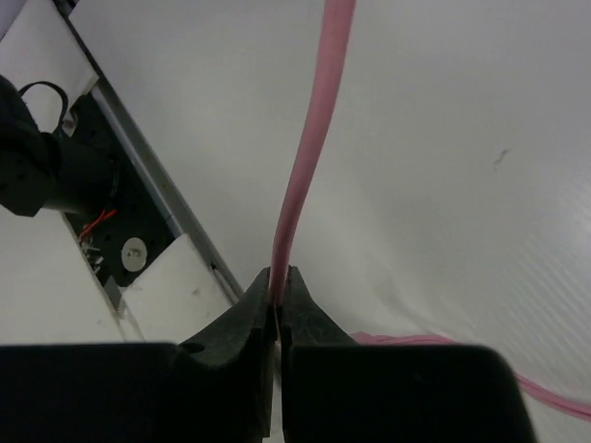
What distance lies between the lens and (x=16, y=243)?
424 millimetres

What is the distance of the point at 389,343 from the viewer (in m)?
0.233

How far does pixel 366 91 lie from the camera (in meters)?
0.260

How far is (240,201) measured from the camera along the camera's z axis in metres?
0.295

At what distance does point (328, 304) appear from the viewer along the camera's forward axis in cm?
25.5

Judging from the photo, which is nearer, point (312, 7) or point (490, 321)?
point (490, 321)

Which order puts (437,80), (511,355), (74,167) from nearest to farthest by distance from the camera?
(511,355) → (437,80) → (74,167)

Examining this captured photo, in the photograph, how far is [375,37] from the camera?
0.858 ft

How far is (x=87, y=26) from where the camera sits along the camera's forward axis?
408 millimetres

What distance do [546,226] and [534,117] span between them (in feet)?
0.203

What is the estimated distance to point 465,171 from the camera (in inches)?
8.93

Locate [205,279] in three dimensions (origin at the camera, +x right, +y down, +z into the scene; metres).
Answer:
(-0.070, 0.046, 0.298)

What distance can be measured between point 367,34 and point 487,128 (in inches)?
4.17

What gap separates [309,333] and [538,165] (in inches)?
7.56

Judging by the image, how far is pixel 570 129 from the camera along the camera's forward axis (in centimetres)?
20.6

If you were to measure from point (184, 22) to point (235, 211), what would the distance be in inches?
7.37

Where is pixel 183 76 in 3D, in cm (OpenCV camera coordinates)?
(-9.9, -12.8, 33.7)

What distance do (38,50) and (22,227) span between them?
8.11 inches

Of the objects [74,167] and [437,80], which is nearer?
[437,80]

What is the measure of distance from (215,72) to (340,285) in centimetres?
20.6

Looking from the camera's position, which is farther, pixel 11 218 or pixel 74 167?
pixel 11 218

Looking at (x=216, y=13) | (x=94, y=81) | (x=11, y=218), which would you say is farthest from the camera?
(x=11, y=218)

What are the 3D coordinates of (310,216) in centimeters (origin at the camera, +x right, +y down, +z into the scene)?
(1.1, -0.4, 26.8)
